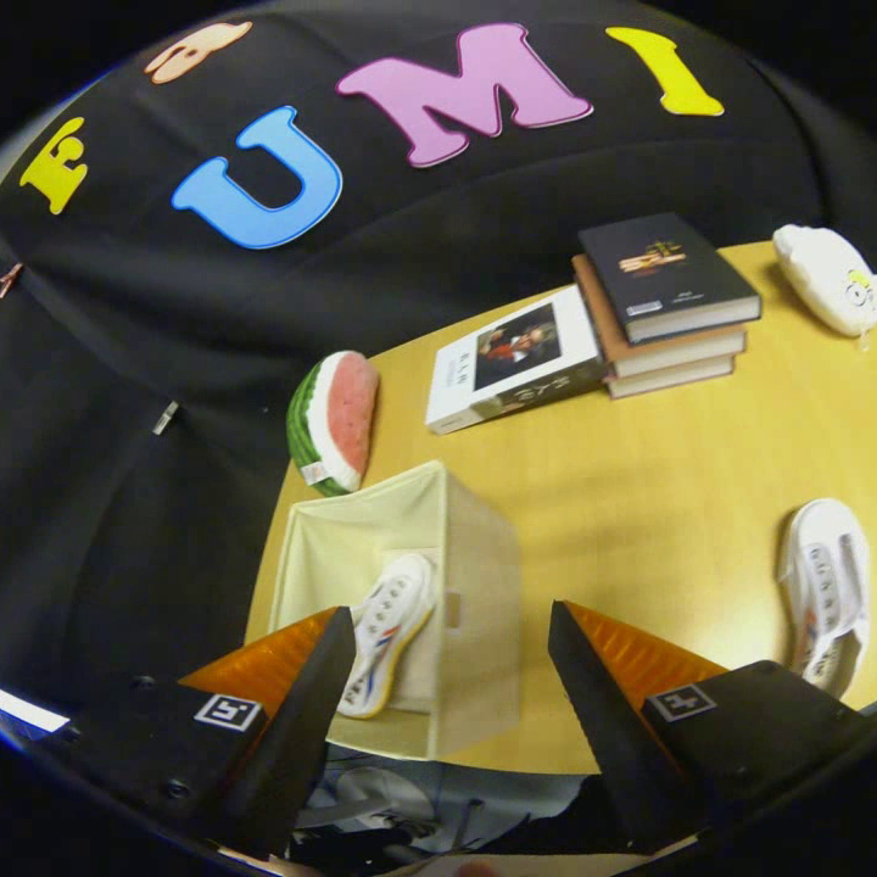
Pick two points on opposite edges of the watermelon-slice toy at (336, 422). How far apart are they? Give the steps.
Physical span ≈ 13.9 cm
Edge pixels: (287, 416), (372, 428)
Span in the image = √((372 − 287)² + (428 − 416)²) = 86 px
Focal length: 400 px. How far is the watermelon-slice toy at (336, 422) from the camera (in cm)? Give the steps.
Depth = focal length × physical span / span in the image = 400 × 13.9 / 86 = 64.7 cm
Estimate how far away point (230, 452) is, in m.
0.999
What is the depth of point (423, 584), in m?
0.422
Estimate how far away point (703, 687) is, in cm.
6.7
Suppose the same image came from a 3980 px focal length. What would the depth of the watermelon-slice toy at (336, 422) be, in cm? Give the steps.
Depth = focal length × physical span / span in the image = 3980 × 13.9 / 86 = 643.3 cm
